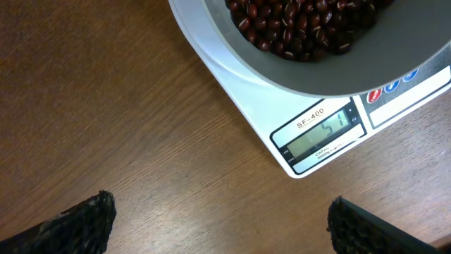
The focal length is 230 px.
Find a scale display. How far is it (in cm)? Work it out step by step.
Location: (335, 123)
Opposite edges: (291, 152), (347, 116)
Span in pixels = sqrt((347 - 291)**2 + (152 - 116)**2) = 67 px
Actual span ~ 5.2 cm
Depth = focal length * actual span / span in pixels = 230 * 5.2 / 67 = 17.9 cm
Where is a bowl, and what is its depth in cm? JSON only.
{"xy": [409, 35], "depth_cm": 10.6}
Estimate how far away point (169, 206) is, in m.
0.226
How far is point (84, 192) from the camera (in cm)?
21.3
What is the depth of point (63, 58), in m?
0.166
